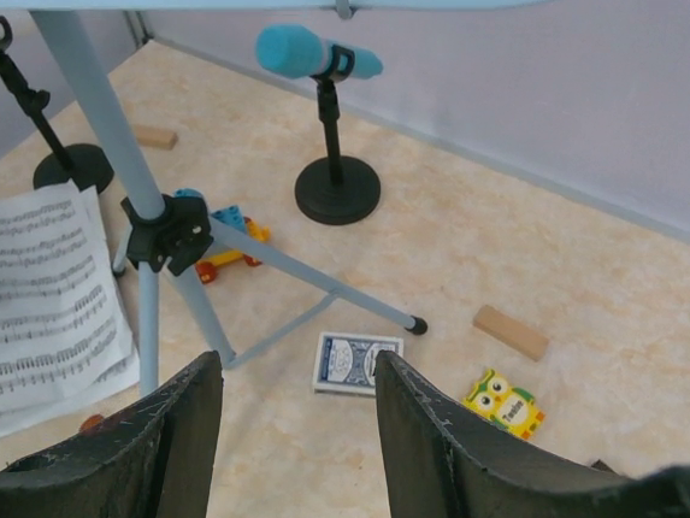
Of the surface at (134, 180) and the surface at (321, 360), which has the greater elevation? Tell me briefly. It's the surface at (134, 180).
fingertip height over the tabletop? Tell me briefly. The drop is 0.385 m.
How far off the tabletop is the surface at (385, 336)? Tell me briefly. Its height is 0.017 m.
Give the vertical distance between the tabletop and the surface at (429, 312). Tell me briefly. Its height is 0.000 m.
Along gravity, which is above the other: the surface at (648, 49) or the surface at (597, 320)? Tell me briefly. The surface at (648, 49) is higher.
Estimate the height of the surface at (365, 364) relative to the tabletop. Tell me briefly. It's 0.019 m up.
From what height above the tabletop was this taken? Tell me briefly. It's 0.521 m up.
